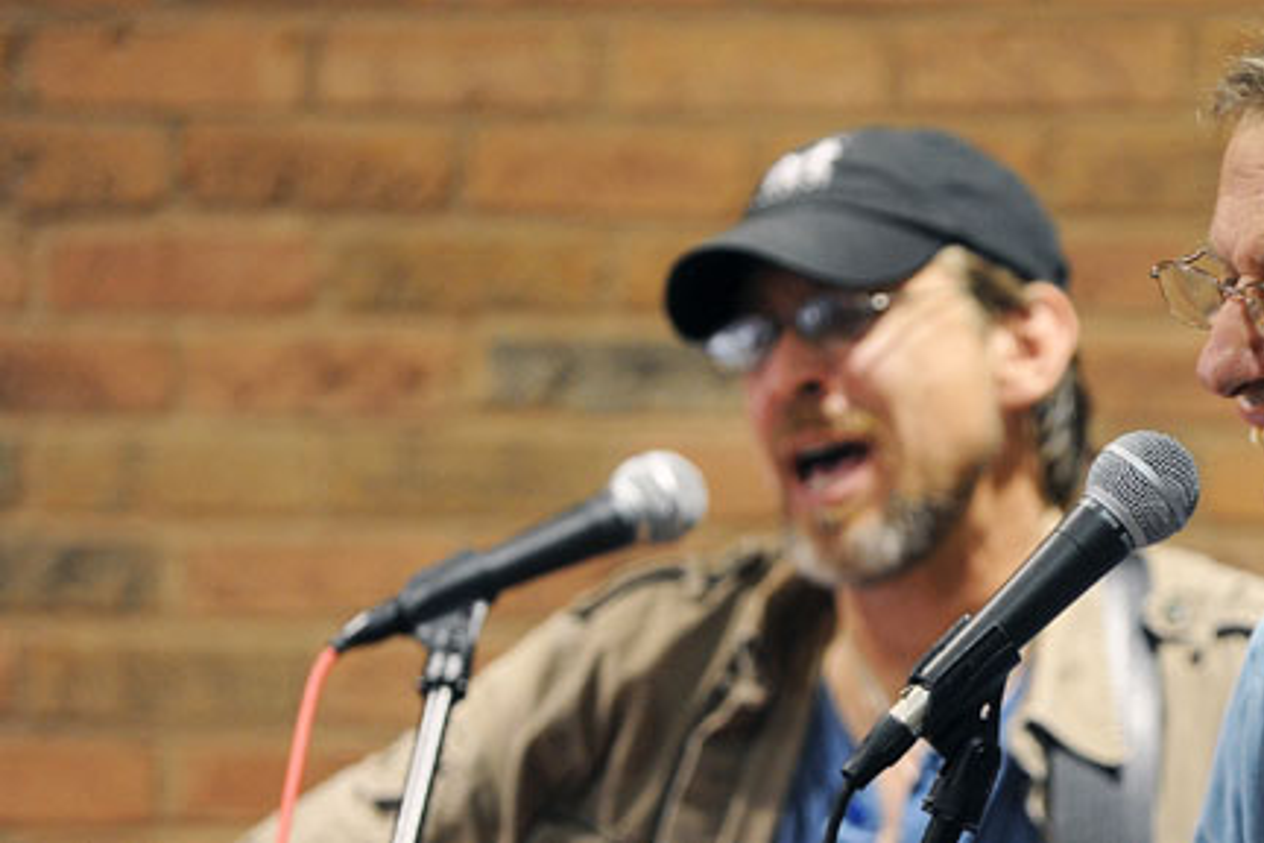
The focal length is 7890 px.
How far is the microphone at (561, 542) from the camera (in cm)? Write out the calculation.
Edges: (333, 637), (709, 499)
Actual span parallel to the image plane ~ 24.5 cm
Span in the image = sqrt((709 - 333)**2 + (637 - 499)**2) = 401 px
Depth = focal length * actual span / span in the image = 7890 * 24.5 / 401 = 482.1 cm
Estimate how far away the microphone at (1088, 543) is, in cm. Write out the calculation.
Edges: (1186, 448), (851, 785)
Actual span parallel to the image plane ~ 26.6 cm
Span in the image = sqrt((1186 - 851)**2 + (785 - 448)**2) = 475 px
Depth = focal length * actual span / span in the image = 7890 * 26.6 / 475 = 441.8 cm
